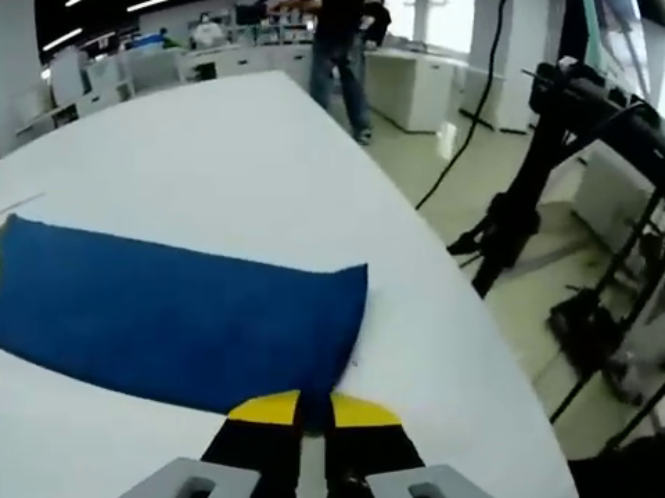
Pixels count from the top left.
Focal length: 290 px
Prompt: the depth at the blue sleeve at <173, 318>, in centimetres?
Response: ~14.4 cm

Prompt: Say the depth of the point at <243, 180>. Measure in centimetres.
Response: ~26.3 cm

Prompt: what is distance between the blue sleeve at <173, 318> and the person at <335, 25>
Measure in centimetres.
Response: ~212.4 cm

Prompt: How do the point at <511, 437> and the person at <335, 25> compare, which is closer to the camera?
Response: the point at <511, 437>

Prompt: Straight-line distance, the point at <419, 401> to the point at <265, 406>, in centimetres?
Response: ~7.4 cm

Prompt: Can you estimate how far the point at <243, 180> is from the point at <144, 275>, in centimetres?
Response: ~13.4 cm

